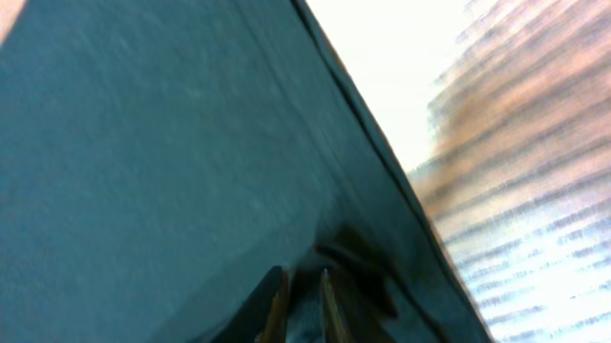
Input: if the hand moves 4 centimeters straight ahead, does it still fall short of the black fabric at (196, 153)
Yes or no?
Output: Yes.
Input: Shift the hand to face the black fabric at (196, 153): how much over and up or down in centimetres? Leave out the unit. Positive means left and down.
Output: [4.7, -2.2]
